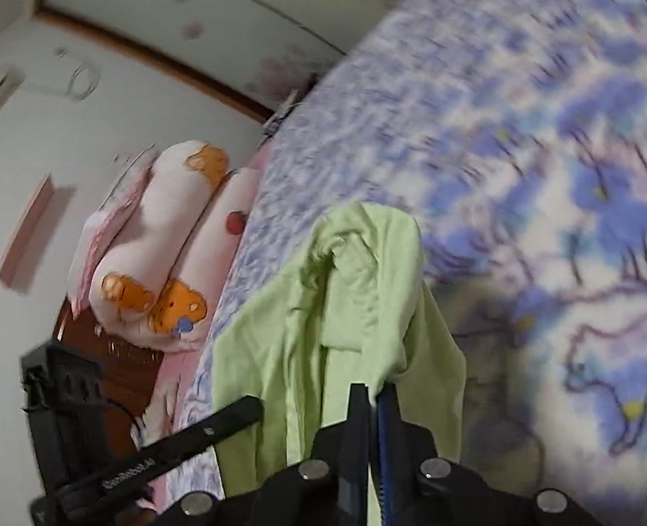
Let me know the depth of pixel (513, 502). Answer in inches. about 2.5 inches
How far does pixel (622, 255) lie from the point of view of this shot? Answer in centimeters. about 16.7 centimeters
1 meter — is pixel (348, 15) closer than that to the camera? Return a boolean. false
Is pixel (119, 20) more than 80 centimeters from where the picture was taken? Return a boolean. true
